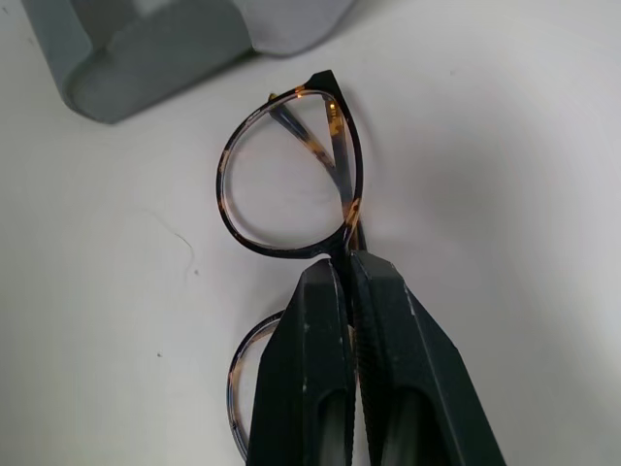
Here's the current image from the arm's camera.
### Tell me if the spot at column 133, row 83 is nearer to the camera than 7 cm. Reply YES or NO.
NO

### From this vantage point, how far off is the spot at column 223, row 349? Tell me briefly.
Roughly 11.5 cm.

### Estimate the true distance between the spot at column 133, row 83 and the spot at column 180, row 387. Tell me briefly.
They're about 9.5 cm apart.

